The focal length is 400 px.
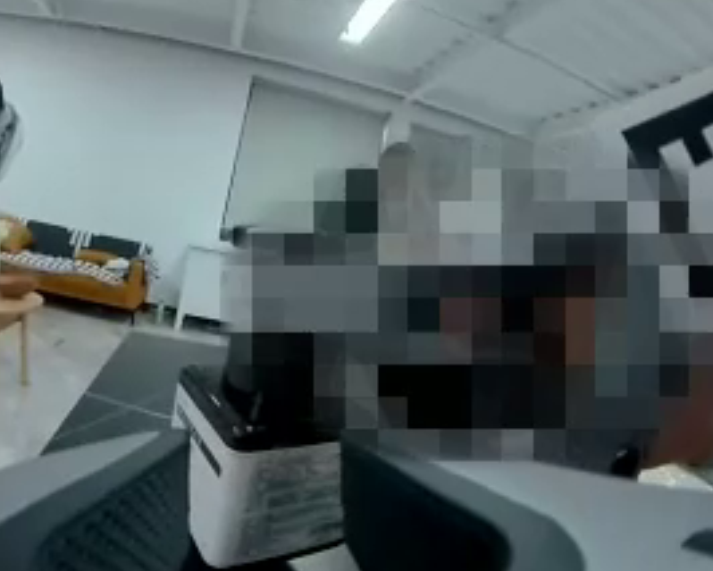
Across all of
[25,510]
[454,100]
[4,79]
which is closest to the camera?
[25,510]

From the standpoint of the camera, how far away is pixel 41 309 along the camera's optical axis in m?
2.63

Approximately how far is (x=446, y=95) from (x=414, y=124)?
1.547ft

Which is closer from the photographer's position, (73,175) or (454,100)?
(73,175)

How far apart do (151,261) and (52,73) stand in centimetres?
215.1

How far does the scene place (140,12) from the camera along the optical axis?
116.72 inches

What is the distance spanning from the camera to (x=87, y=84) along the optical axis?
9.873ft

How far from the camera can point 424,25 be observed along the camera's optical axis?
298.5 cm

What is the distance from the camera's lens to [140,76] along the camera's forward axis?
10.485ft

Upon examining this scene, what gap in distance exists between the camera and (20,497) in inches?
2.37

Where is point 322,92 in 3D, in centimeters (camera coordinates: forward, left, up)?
(393.3, 29.1, 200.0)

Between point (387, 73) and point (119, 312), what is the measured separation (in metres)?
3.53

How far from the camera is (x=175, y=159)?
3473 mm

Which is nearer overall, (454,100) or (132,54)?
(132,54)

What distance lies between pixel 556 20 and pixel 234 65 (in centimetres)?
288.2

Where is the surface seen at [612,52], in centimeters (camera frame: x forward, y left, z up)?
(283.4, -215.2, 177.5)

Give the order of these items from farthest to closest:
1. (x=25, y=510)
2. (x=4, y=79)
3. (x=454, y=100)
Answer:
(x=454, y=100) > (x=4, y=79) > (x=25, y=510)

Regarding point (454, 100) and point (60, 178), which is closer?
point (60, 178)

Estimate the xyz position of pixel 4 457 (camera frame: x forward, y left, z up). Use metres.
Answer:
(1.047, 1.184, -0.655)

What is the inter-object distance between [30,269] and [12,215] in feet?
2.89

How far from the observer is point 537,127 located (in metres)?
4.46

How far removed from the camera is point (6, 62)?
2627 millimetres

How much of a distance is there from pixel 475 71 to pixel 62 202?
412.0 centimetres
